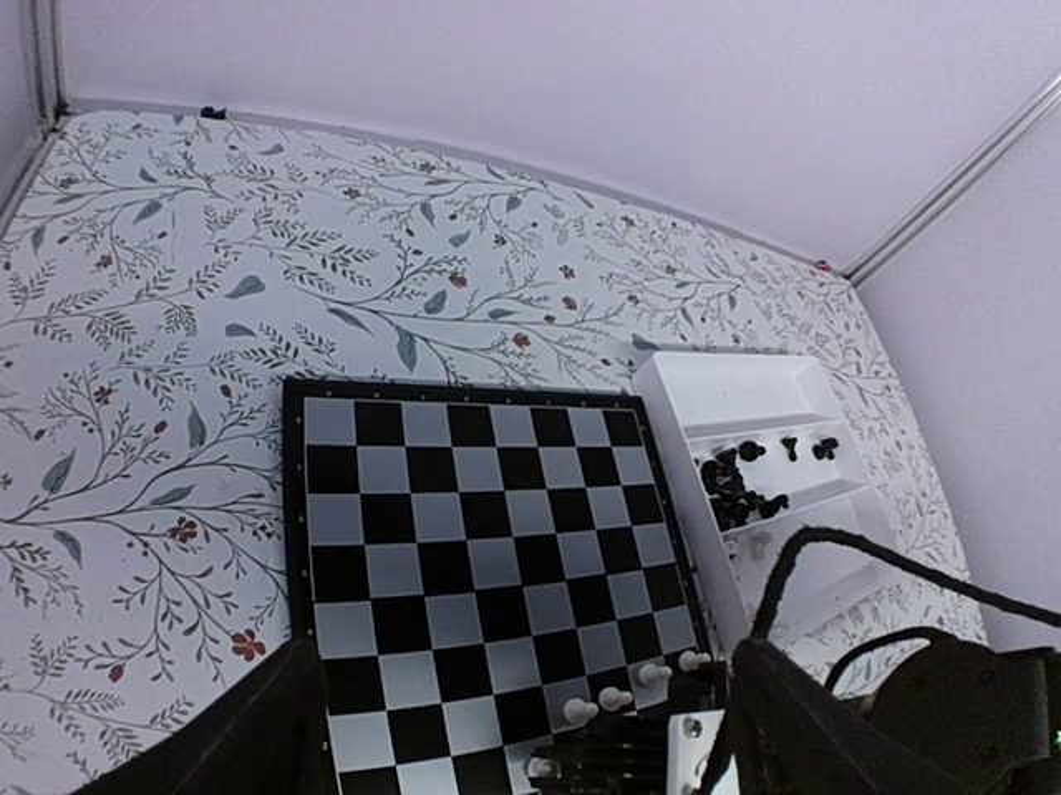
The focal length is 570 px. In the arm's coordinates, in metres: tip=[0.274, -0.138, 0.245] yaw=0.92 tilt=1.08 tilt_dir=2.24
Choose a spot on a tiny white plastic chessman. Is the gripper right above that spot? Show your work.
Tiny white plastic chessman: at (614, 699)
Going straight down, the gripper lands at: (349, 693)
Offset right in the picture ≈ 0.160 m
Offset up in the picture ≈ 0.003 m
Picture right, in the arm's axes = (cos(yaw), sin(yaw)) = (cos(0.92), sin(0.92)) = (0.606, 0.796)
Picture up, in the arm's axes = (-sin(yaw), cos(yaw)) = (-0.796, 0.606)
Move = offset right · picture right + offset up · picture up = 0.160 · (0.606, 0.796) + 0.003 · (-0.796, 0.606) = (0.095, 0.129) m
New position = tip + move = (0.274, -0.138) + (0.095, 0.129) = (0.369, -0.009) m
Distance to move = √(0.095² + 0.129²) = 0.160 m
Lined up (within 0.02 m)? 0.160 ≥ 0.02, so no
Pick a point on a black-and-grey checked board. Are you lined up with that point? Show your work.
Black-and-grey checked board: at (488, 572)
Going straight down, the gripper lands at: (349, 693)
Offset right in the picture ≈ 0.077 m
Offset up in the picture ≈ 0.081 m
Picture right, in the arm's axes = (cos(yaw), sin(yaw)) = (cos(0.92), sin(0.92)) = (0.606, 0.796)
Picture up, in the arm's axes = (-sin(yaw), cos(yaw)) = (-0.796, 0.606)
Move = offset right · picture right + offset up · picture up = 0.077 · (0.606, 0.796) + 0.081 · (-0.796, 0.606) = (-0.018, 0.110) m
New position = tip + move = (0.274, -0.138) + (-0.018, 0.110) = (0.256, -0.028) m
Distance to move = √((-0.018)² + 0.110²) = 0.111 m
Lined up (within 0.02 m)? 0.111 ≥ 0.02, so no
